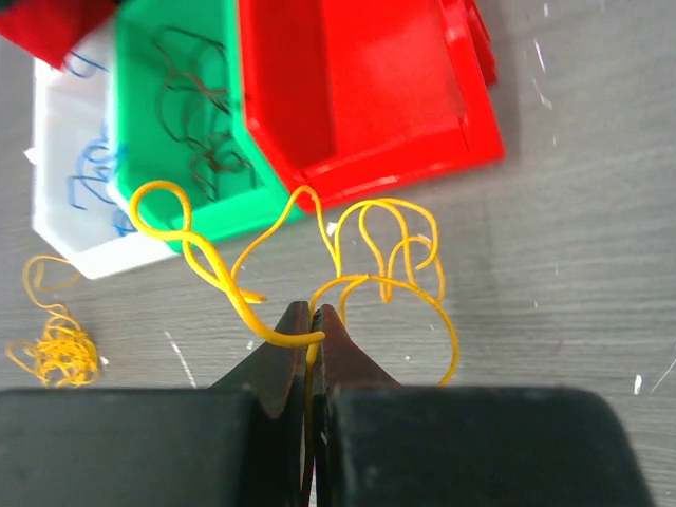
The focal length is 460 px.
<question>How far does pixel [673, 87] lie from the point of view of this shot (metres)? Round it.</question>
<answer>0.21</answer>
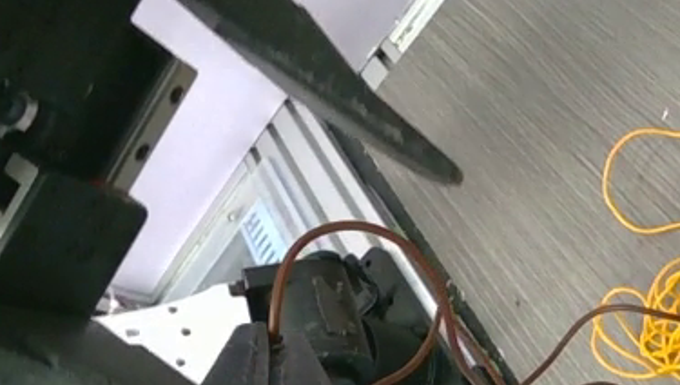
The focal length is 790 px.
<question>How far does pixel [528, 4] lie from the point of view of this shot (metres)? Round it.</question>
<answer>0.57</answer>
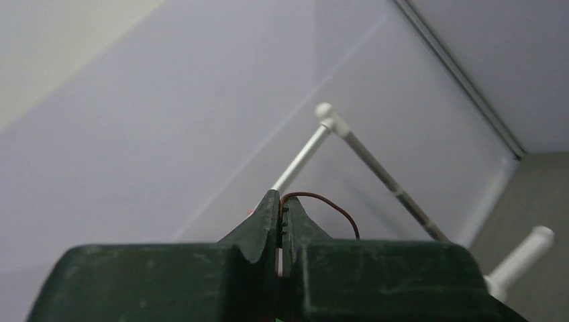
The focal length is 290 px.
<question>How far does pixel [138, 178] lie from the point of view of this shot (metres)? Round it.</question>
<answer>0.57</answer>
